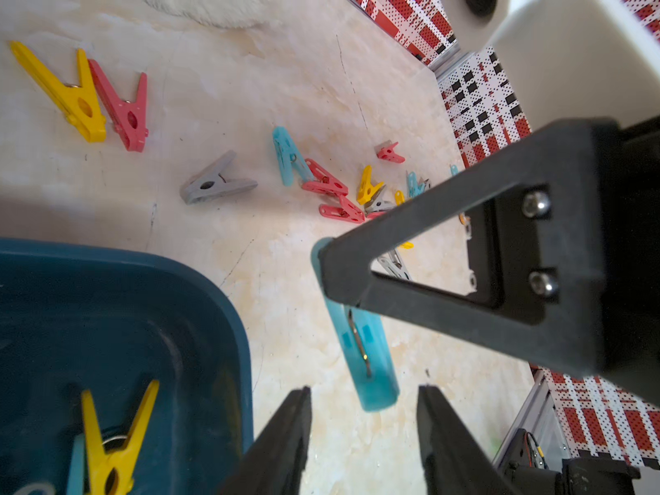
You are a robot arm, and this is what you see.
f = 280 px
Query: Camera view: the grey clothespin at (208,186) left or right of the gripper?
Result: left
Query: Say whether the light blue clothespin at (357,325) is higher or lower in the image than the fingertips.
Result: higher
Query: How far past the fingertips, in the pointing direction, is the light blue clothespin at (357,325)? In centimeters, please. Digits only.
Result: 1.0
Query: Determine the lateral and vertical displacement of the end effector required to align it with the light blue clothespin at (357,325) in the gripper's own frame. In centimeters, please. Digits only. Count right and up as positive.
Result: [-0.2, 2.3]
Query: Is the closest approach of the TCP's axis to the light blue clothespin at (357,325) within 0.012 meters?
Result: no
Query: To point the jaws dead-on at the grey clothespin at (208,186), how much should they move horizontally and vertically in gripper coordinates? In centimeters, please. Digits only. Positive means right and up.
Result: [-11.4, 3.1]
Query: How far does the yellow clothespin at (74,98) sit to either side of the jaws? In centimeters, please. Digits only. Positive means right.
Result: -16.6
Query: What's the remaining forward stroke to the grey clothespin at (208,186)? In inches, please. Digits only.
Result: 5.5
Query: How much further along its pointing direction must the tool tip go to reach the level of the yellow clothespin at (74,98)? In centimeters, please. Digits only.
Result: 11.5
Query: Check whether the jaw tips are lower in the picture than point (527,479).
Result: no
